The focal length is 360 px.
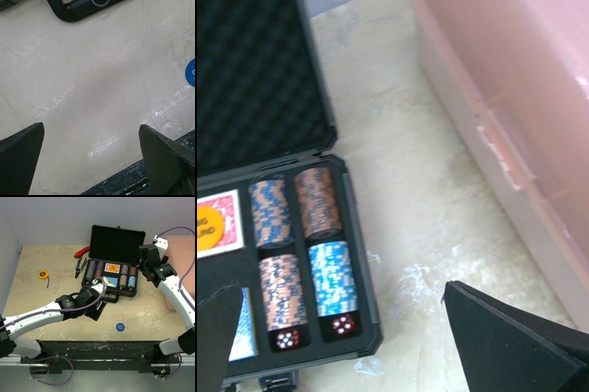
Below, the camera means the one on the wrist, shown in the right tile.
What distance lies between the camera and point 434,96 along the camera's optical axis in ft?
1.52

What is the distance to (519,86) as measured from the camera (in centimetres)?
27.8

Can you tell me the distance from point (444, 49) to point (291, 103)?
0.535 feet

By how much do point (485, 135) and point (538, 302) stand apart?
192 mm

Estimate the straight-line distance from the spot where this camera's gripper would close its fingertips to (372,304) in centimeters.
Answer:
21.0

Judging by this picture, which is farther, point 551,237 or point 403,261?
point 403,261

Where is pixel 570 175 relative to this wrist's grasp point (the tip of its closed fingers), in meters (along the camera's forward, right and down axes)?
(0.124, 0.146, -0.052)

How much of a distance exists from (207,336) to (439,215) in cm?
33.8

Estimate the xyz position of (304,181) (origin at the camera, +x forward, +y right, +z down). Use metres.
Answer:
(0.362, -0.093, -0.015)

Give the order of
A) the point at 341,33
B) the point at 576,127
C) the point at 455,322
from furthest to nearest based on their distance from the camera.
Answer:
the point at 341,33 > the point at 576,127 > the point at 455,322

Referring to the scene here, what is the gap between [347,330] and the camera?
1.114ft

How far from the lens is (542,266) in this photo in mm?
386

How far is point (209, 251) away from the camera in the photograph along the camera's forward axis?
0.35 meters

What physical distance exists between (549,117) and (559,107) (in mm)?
12

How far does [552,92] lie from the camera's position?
0.25 meters

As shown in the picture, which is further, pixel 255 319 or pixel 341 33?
pixel 341 33

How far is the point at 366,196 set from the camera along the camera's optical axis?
1.399ft

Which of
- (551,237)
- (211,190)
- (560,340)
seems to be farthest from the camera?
(211,190)

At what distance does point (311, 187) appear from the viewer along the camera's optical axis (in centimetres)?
35.8

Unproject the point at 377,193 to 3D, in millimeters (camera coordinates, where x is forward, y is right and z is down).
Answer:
(427, -20, -2)

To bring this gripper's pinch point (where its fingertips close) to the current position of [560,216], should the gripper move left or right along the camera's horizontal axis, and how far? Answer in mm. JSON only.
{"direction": "right", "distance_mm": 151}

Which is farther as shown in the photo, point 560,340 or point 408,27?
point 408,27

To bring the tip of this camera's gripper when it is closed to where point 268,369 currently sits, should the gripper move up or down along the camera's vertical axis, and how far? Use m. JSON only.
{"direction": "down", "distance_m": 0.128}

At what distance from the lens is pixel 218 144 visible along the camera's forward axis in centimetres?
37.6

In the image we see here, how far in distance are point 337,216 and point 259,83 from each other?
0.528 ft

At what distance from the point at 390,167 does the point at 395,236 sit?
86 millimetres

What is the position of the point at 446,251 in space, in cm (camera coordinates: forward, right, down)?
(40.7, 5.8, 6.3)
